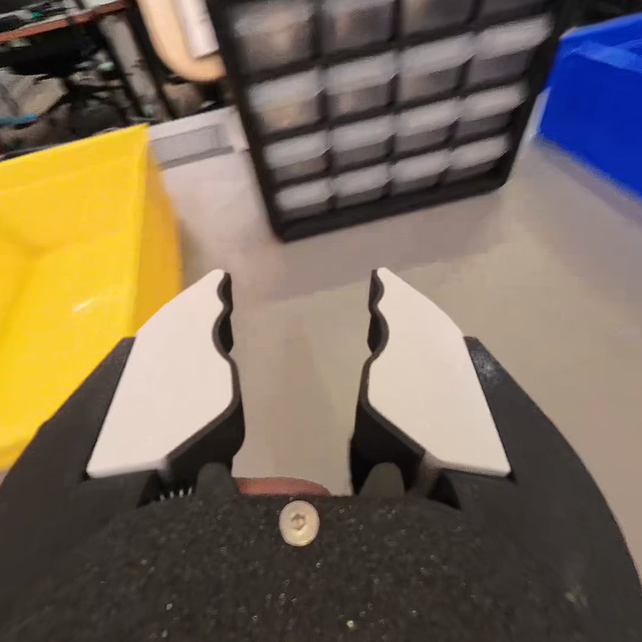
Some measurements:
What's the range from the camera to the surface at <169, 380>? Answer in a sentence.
In this image, the depth of the surface at <169, 380> is roughly 3.0 inches.
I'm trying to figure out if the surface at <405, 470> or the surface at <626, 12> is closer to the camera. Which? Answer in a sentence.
Between the surface at <405, 470> and the surface at <626, 12>, the one closer to the camera is the surface at <405, 470>.
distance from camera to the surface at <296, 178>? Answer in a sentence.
From where the picture was taken, the surface at <296, 178> is about 11.8 inches away.
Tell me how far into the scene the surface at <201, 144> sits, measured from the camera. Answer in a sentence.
The camera is separated from the surface at <201, 144> by 19.8 inches.
